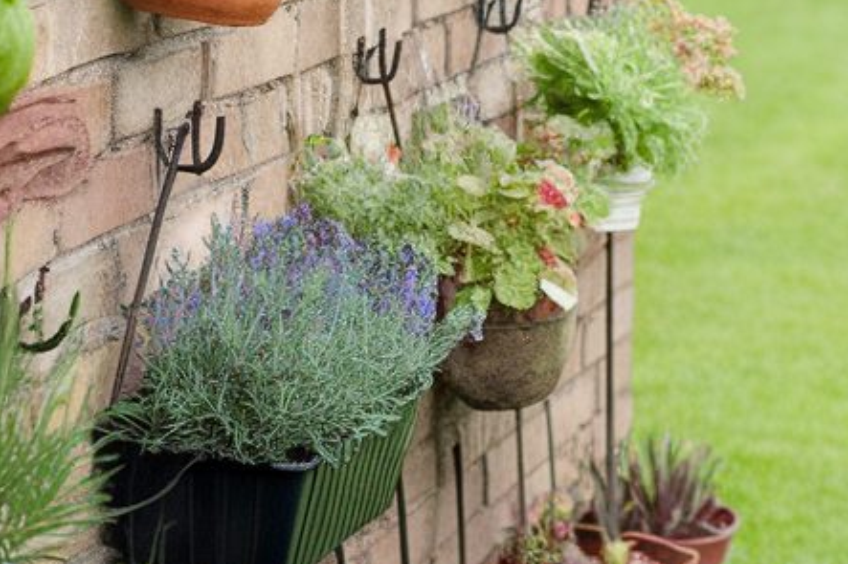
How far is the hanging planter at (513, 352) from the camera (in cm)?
312.3
